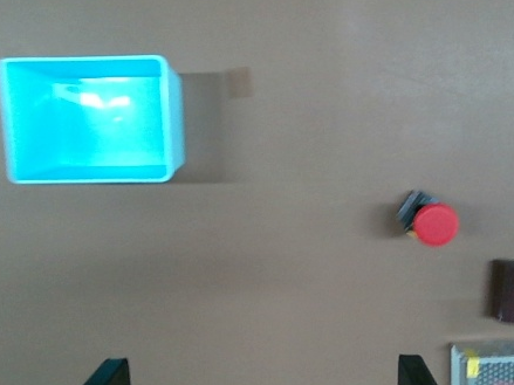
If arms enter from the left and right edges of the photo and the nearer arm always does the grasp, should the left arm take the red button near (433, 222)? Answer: no
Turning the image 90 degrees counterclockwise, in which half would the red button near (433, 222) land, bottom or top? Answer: top
